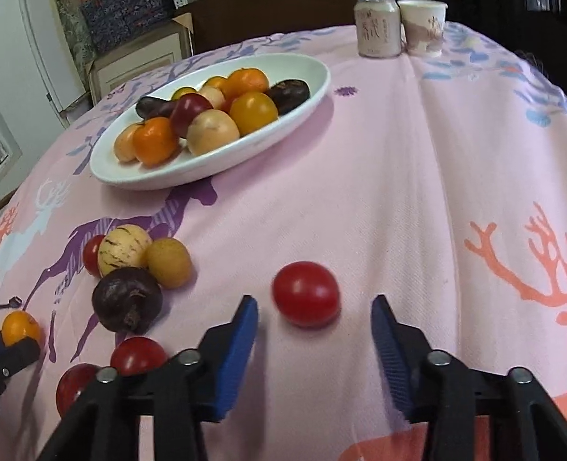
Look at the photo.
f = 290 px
Q1. How far back from the lens is the dark purple fruit located at x=127, y=300? If it isn't there, say "none".
A1. Around 130 millimeters.

Q2. Point to a red tomato, then give the depth in mm. If it isn't there, say "none".
A2. x=305, y=294, 116 millimeters

Q3. Give a pixel on a small tan fruit, and its distance along the optical axis in mm. If it isn't there, say "none".
A3. x=168, y=262, 148 millimeters

Q4. farther from camera: the point at x=375, y=445 or the point at x=93, y=272?
A4. The point at x=93, y=272, I'd say.

Q5. What's the depth of the point at x=453, y=86 in this frame?
A5. Around 244 millimeters.

